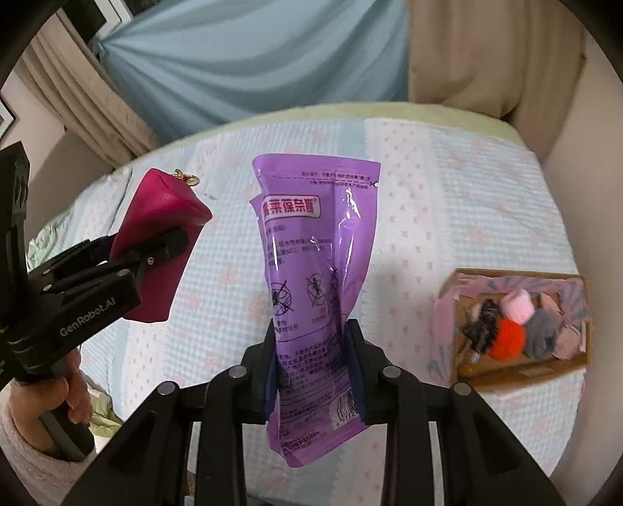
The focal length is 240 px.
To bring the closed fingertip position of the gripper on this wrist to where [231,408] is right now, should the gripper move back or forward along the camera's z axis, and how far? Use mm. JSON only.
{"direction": "back", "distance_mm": 68}

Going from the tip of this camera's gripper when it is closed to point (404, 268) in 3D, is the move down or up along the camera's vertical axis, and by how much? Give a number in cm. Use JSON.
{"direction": "up", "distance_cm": 3.0}

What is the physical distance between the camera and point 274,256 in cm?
9.7

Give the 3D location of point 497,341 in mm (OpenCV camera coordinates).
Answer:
(298, 123, 285)

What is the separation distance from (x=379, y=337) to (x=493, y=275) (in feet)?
0.714

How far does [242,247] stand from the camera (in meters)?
0.517

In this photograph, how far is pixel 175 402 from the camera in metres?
0.060

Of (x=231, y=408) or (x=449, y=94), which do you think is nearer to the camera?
(x=231, y=408)

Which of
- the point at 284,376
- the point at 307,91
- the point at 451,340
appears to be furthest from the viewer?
the point at 307,91

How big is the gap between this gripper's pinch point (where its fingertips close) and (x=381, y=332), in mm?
295

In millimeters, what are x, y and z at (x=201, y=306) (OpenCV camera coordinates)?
(-247, 90, 485)

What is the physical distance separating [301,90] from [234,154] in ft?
1.509

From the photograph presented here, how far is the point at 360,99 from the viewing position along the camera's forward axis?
0.818m

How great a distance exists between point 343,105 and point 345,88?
25.8 centimetres

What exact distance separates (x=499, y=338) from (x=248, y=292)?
47.6 centimetres

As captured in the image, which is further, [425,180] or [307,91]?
[307,91]

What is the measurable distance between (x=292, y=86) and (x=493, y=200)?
2.809ft

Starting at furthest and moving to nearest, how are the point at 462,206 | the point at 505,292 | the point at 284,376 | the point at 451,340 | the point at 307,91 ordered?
1. the point at 307,91
2. the point at 462,206
3. the point at 505,292
4. the point at 451,340
5. the point at 284,376

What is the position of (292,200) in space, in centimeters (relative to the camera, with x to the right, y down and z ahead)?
(-0.9, -2.9, 10.3)

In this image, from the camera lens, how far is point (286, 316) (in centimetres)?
9.7

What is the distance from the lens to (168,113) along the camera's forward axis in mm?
856

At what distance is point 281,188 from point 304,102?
101.2 cm

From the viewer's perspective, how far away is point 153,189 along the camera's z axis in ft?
0.393

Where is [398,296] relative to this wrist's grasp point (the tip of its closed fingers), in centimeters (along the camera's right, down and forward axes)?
(15.2, 1.8, 27.6)

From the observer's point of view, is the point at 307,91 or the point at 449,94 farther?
the point at 307,91

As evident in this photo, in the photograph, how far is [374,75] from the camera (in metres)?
0.698

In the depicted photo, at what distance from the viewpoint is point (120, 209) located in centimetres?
73.0
